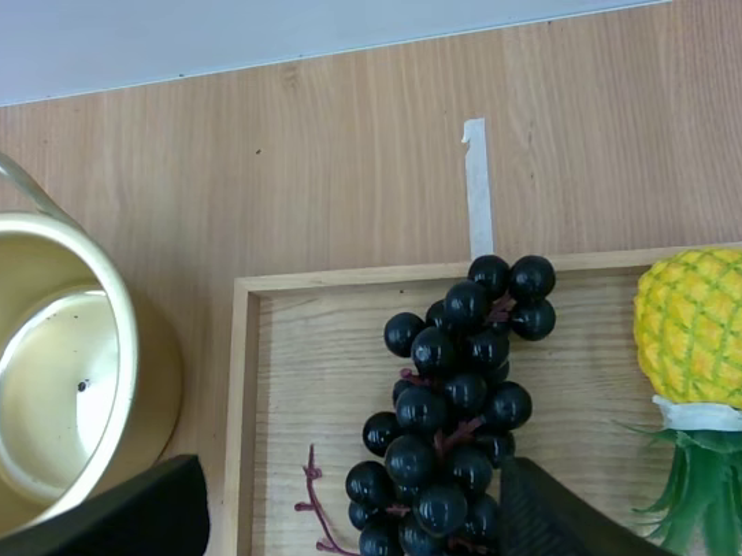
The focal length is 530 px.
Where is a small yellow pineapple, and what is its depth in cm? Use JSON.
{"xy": [715, 327], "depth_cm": 19.5}
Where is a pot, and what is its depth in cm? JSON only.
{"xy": [75, 362], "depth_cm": 31.2}
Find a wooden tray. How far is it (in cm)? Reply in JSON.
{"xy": [314, 369], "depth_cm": 28.0}
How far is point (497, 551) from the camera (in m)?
0.220
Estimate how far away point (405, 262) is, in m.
0.292
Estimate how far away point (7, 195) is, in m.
0.351
